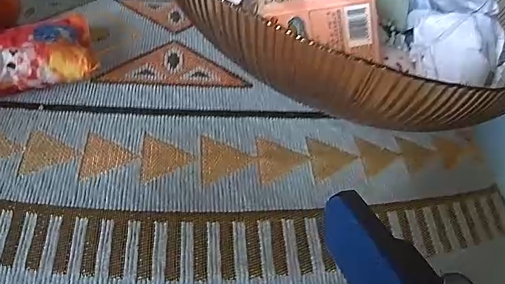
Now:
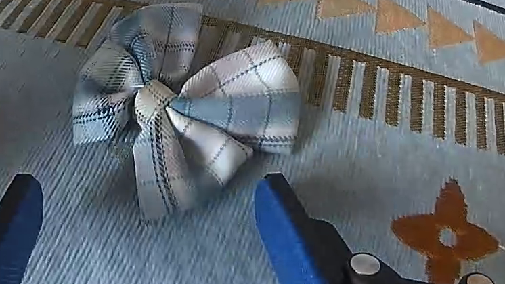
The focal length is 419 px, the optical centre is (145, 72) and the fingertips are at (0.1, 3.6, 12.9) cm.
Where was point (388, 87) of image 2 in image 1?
[87, 236]
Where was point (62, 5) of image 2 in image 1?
out of view
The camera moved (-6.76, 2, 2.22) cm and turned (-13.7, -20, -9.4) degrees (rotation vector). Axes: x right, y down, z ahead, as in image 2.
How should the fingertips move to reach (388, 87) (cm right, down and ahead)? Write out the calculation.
Match in image 1: (87, 236)
Lens distortion: too large to triangulate
Depth: about 14.1 cm
Right of the camera: about 9.3 cm
Down from the camera: about 0.6 cm
Offset = (right, down, depth) - fingertips = (9.3, 0.6, 14.1) - (0.1, 3.6, 12.9) = (9.2, -3.0, 1.2) cm
Between the fingers? no
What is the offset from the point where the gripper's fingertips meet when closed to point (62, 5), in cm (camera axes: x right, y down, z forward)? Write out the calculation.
Match in image 1: out of view, so can't triangulate
Depth: about 18.9 cm
Right of the camera = (x - centre x) * depth / focal length = (62 - 145) * 18.9 / 419 = -3.7 cm
Down from the camera = (y - centre y) * depth / focal length = (5 - 72) * 18.9 / 419 = -3.0 cm
Offset = (right, down, depth) - fingertips = (-3.7, -3.0, 18.9) - (0.1, 3.6, 12.9) = (-3.8, -6.6, 6.0) cm
Between the fingers? no
